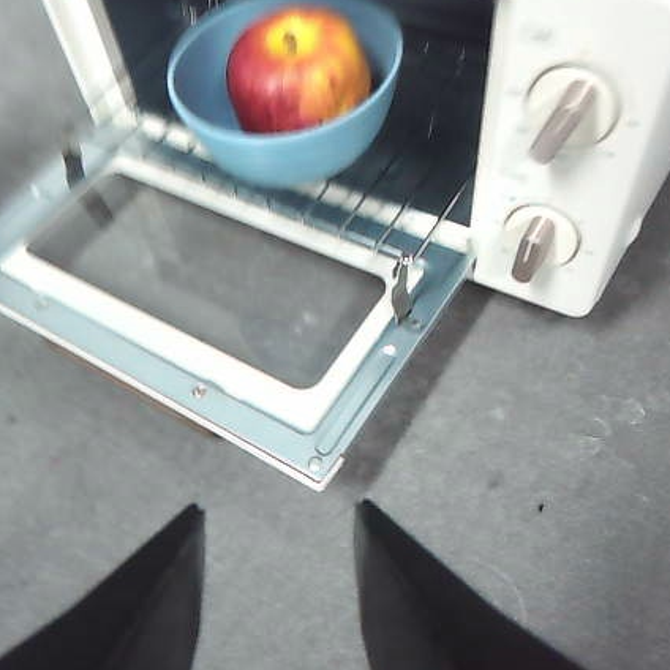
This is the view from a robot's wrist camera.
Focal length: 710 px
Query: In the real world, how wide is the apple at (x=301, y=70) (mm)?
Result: 69 mm
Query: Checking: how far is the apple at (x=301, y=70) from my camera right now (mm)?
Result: 346 mm
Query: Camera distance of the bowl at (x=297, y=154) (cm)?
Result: 34.8 cm
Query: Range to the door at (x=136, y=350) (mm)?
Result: 378 mm
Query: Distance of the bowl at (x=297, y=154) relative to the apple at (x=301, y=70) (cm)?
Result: 4.0 cm
